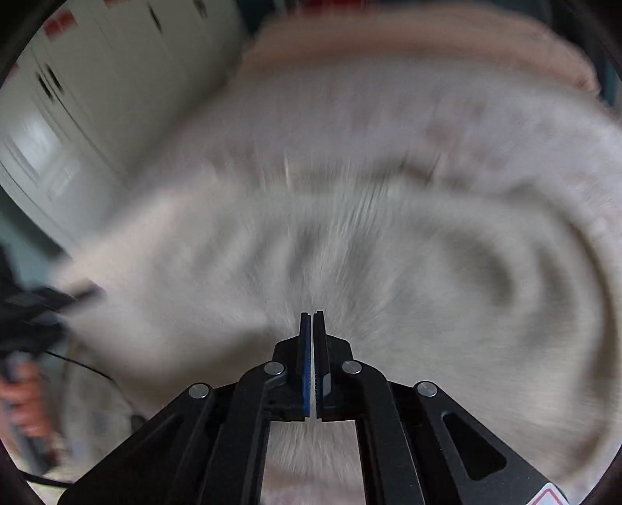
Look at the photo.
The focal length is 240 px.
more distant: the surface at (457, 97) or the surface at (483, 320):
the surface at (457, 97)
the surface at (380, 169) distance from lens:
237 millimeters
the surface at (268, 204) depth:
259 millimeters
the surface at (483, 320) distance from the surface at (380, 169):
179 millimeters
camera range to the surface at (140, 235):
336 millimeters
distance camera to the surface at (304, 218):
228 millimeters
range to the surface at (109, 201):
903 millimeters
